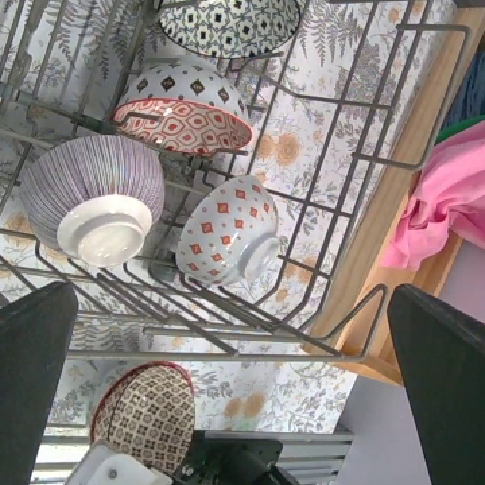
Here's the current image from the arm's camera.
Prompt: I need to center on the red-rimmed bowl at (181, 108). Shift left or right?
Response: From what I can see, left.

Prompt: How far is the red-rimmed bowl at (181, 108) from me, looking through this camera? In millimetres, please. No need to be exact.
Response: Its depth is about 400 mm.

